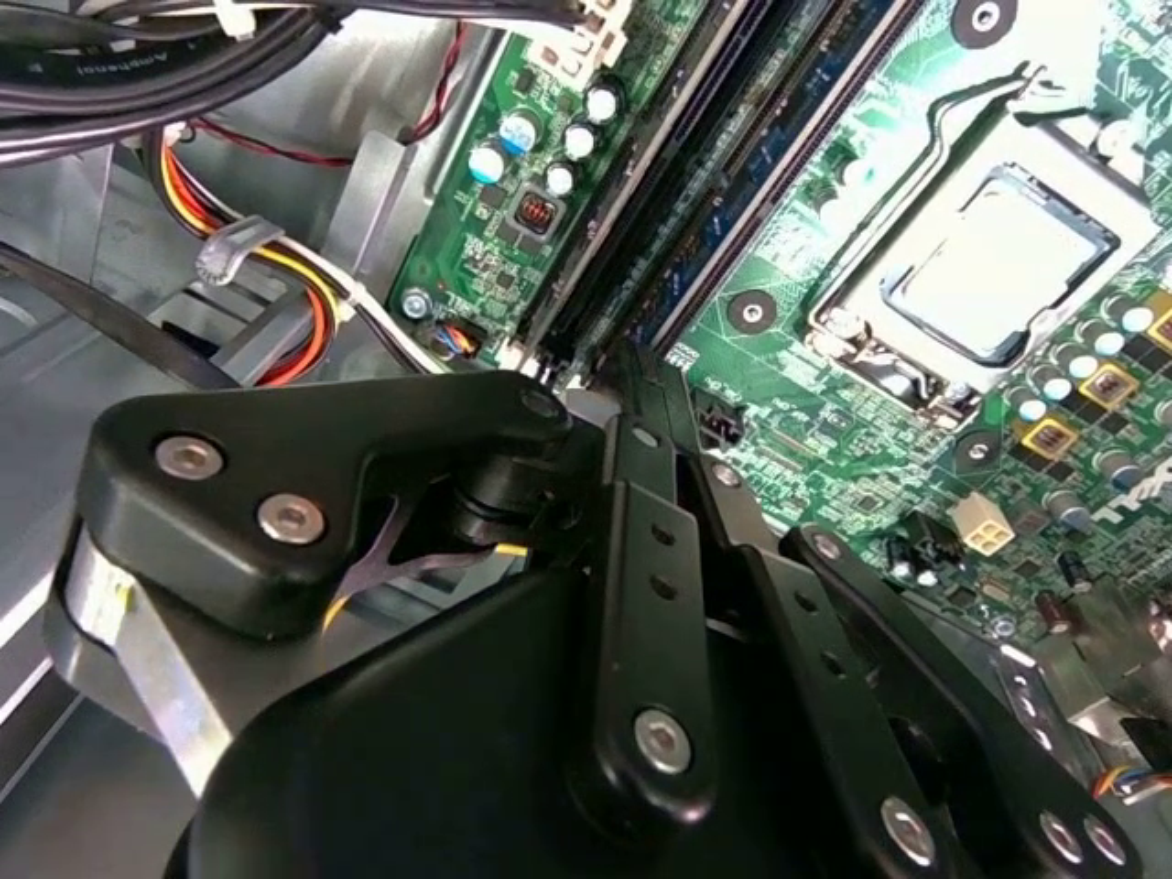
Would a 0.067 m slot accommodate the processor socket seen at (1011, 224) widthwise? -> Yes
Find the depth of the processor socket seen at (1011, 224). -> Looks like 0.158 m.
